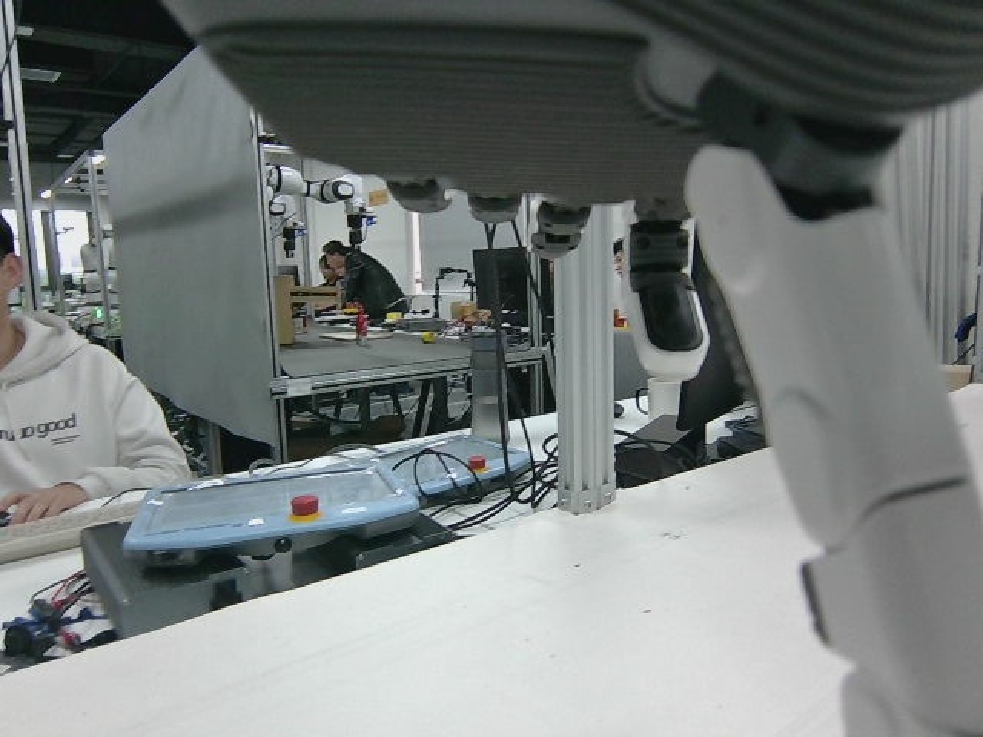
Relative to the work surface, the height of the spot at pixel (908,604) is 25 cm.
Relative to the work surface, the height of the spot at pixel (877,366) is 27 cm.
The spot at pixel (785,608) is 0 cm above the work surface.
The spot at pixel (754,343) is 27 cm above the work surface.
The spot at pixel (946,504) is 26 cm above the work surface.
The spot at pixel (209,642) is 0 cm above the work surface.
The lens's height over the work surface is 28 cm.
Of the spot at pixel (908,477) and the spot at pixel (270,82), the spot at pixel (270,82) is higher.
